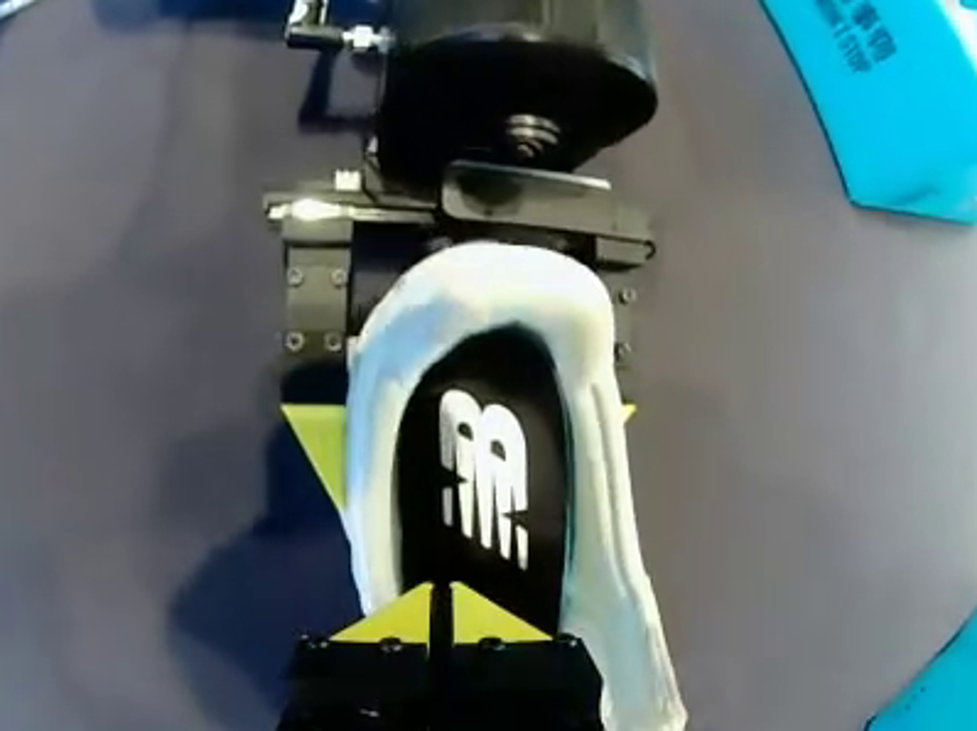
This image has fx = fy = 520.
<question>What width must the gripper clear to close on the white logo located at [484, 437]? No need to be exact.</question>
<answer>2 centimeters</answer>
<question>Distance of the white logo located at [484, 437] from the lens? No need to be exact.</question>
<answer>17 centimeters</answer>
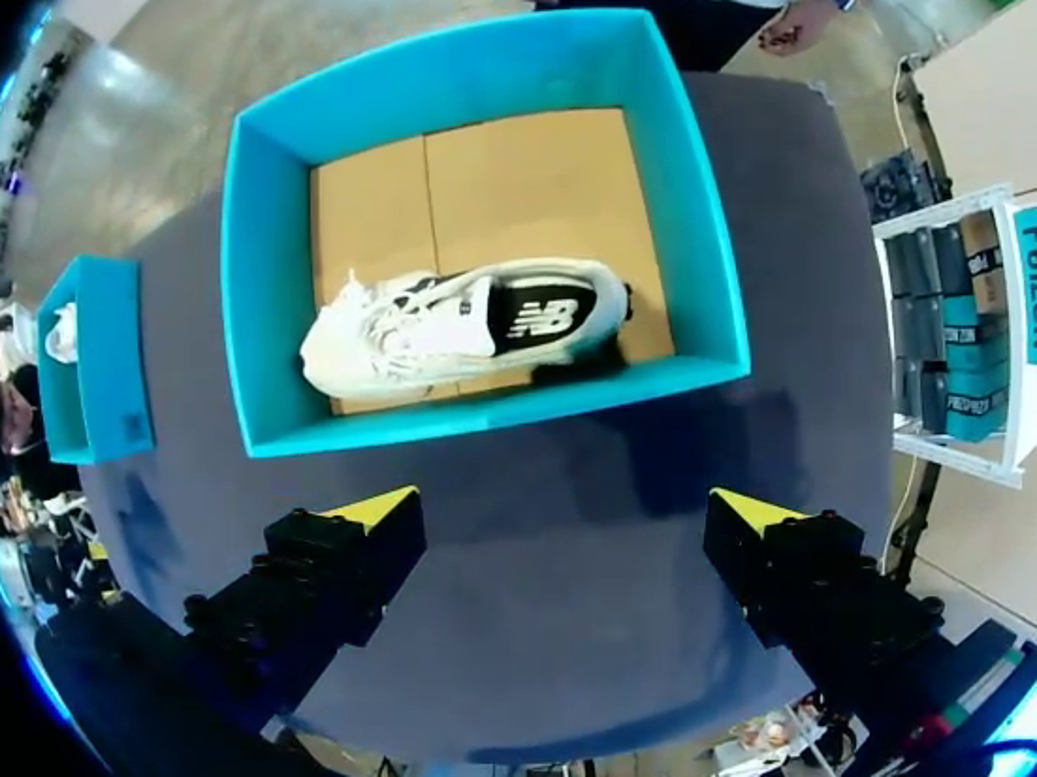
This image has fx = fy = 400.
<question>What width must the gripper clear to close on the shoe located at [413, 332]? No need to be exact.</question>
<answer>7 centimeters</answer>
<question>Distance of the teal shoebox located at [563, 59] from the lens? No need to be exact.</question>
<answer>28 centimeters</answer>
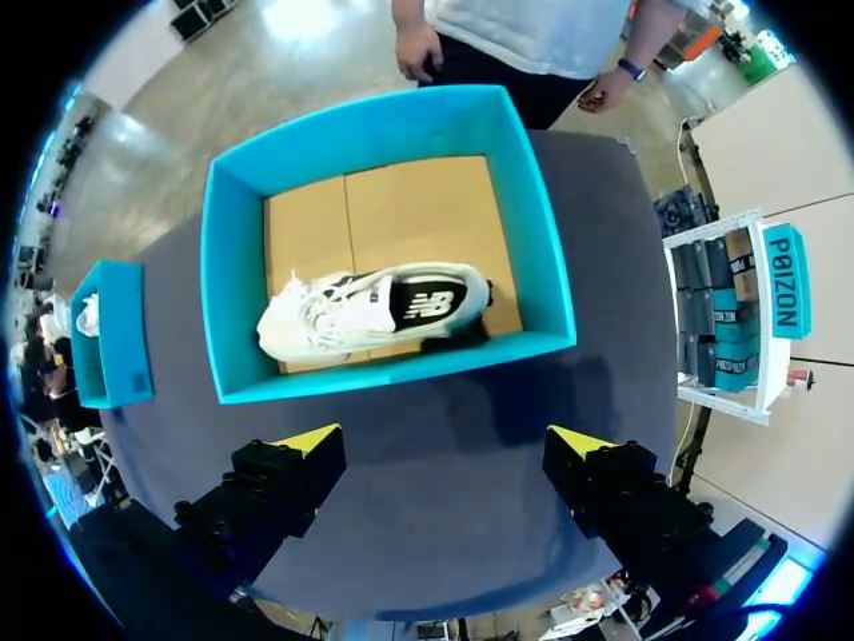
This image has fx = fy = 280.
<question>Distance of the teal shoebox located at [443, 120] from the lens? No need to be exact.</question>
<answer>28 centimeters</answer>
